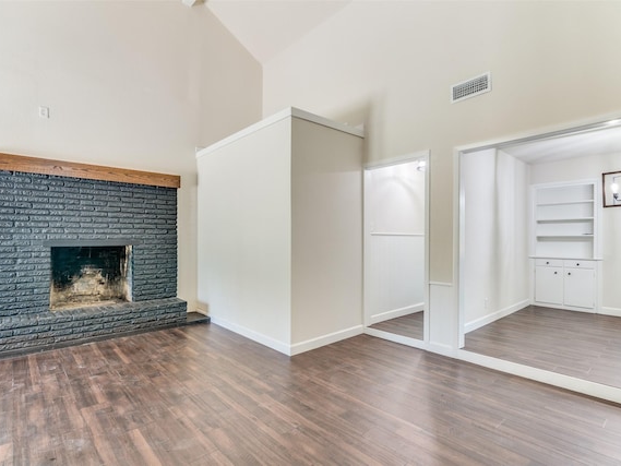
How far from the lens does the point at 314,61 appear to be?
5332mm

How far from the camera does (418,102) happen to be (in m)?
3.90

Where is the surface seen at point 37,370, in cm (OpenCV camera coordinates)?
(-264, 133, 322)

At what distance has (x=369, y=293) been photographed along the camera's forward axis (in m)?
4.51

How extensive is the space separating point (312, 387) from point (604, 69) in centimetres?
352

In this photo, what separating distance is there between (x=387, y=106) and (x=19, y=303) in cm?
508

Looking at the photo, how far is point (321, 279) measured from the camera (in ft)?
12.9

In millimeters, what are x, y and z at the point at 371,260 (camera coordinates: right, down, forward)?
(835, 374, 4583)

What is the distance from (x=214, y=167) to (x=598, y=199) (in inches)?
246

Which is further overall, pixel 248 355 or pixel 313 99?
pixel 313 99

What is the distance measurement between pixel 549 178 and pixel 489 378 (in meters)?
4.67

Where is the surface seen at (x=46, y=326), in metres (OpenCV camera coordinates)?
(-3.03, 1.08, 3.82)

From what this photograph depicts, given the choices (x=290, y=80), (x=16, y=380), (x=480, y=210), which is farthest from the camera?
(x=290, y=80)

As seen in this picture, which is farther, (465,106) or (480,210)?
(480,210)

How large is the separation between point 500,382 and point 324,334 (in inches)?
71.6

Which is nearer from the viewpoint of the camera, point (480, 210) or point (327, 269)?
point (327, 269)

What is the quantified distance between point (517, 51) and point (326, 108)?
2.59 metres

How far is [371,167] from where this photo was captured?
4.40 metres

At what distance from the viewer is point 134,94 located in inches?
192

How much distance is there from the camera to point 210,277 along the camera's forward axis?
5129 mm

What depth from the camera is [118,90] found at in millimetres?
4728

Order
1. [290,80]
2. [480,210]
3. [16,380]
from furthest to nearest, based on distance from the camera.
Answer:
[290,80]
[480,210]
[16,380]

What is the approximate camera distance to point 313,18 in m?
5.11
